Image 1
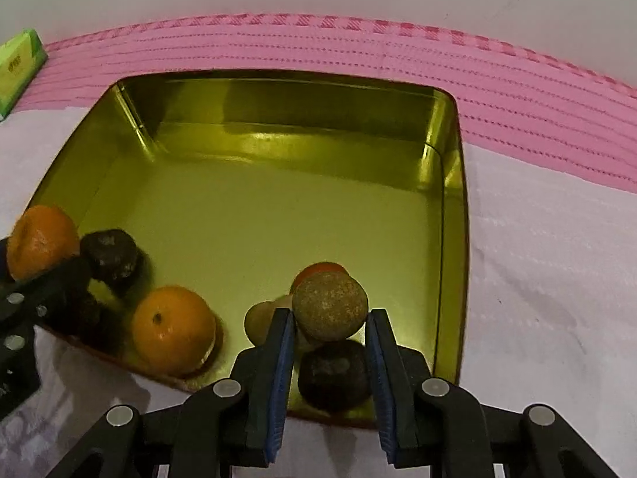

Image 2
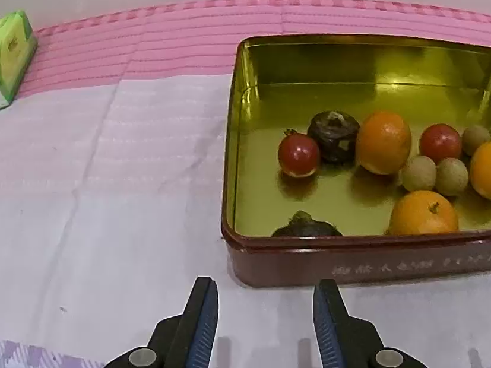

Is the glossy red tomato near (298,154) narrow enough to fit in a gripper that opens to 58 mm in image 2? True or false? True
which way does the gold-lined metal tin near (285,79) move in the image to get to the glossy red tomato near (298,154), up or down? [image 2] Down
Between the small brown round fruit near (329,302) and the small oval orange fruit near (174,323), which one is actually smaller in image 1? The small brown round fruit
